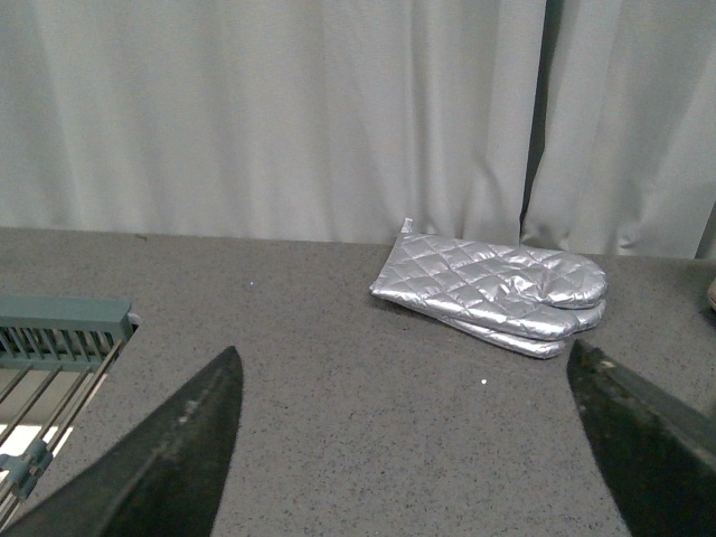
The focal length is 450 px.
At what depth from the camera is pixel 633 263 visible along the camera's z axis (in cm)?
64.7

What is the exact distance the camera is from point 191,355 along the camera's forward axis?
463 mm

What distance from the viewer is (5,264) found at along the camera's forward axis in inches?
23.00

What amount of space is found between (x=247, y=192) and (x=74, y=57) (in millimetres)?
258

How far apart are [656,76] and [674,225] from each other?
217 mm

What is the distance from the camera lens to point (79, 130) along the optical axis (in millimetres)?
588

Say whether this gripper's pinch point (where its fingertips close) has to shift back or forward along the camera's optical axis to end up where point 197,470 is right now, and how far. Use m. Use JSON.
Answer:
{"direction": "back", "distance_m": 0.025}

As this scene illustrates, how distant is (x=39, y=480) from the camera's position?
0.35m

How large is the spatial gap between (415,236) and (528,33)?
0.874 feet

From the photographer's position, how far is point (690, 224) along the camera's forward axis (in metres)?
0.63

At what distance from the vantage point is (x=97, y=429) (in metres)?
0.39

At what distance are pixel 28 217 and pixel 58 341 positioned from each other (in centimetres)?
29.1

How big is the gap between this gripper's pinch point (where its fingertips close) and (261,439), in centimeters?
31.7

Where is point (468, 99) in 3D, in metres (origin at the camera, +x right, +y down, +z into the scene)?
(0.136, -0.217, 0.548)

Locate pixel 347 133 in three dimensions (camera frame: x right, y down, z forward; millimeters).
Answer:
(-14, -182, 575)

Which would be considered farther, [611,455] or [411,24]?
[411,24]

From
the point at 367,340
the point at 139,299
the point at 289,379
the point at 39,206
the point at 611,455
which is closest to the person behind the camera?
the point at 611,455

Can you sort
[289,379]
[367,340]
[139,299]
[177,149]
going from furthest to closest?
[177,149]
[139,299]
[367,340]
[289,379]

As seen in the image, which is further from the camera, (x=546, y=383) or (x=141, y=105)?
(x=141, y=105)

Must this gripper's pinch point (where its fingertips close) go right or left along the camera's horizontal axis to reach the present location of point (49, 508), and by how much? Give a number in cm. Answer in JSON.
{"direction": "left", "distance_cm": 5.1}

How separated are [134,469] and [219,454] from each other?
0.93 inches

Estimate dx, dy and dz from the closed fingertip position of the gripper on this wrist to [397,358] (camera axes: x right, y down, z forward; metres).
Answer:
(0.031, 0.069, 0.365)

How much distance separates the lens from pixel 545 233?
2.074ft

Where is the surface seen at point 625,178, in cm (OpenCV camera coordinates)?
(36.6, -13.2, 60.5)

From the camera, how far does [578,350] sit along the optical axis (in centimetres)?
9.5

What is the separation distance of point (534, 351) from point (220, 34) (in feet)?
1.65

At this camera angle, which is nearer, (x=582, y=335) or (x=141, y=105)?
(x=582, y=335)
